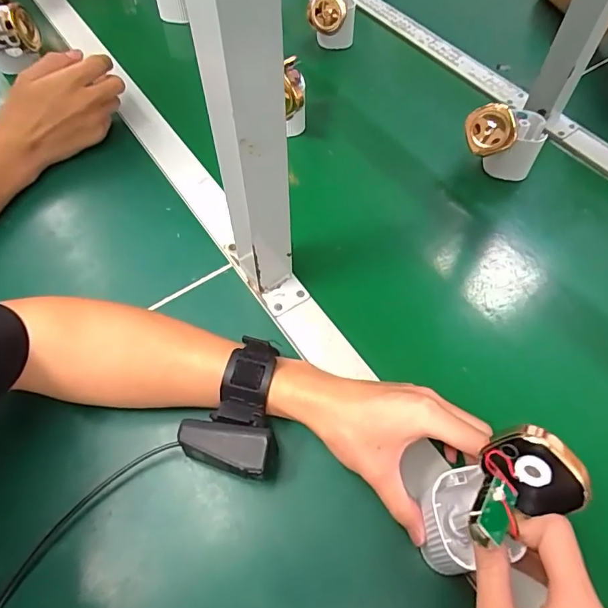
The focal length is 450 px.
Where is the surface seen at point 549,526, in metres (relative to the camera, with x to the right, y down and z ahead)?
(0.135, 0.120, 0.256)

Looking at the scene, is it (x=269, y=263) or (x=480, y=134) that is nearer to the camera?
(x=269, y=263)

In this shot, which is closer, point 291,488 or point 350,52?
point 291,488

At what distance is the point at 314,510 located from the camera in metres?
0.35

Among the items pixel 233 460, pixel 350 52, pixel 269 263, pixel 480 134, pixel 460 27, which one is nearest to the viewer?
pixel 233 460

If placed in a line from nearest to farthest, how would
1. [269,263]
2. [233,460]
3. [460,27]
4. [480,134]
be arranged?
[233,460]
[269,263]
[480,134]
[460,27]

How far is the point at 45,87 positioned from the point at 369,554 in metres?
0.54

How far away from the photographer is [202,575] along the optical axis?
0.35 metres

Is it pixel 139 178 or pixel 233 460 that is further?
pixel 139 178

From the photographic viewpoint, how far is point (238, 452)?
333mm

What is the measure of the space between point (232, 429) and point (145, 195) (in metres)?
0.29

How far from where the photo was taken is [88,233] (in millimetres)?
494

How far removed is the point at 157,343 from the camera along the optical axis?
351mm

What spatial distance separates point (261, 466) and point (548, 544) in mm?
178

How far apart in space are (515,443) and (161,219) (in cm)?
39.0

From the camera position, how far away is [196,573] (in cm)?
34.6

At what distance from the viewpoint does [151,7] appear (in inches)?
29.11

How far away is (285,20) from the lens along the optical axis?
0.80 metres

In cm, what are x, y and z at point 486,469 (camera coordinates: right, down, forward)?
(11.1, 9.8, 28.1)

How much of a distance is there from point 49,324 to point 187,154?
0.27 meters

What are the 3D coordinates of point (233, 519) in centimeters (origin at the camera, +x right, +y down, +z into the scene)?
(-5.0, 15.4, 35.8)

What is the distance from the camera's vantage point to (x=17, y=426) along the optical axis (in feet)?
1.28

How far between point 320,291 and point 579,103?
1.741 feet
